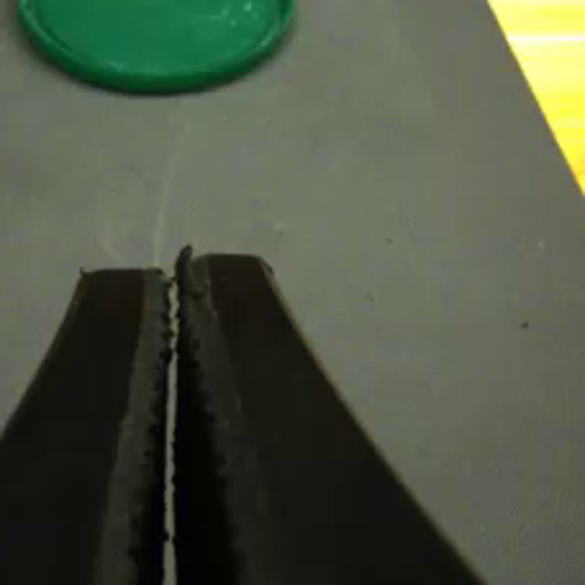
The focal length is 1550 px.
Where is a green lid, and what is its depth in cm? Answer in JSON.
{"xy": [150, 1], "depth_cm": 40.6}
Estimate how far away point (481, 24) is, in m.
0.395
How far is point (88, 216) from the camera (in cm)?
33.6
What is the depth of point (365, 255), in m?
0.331
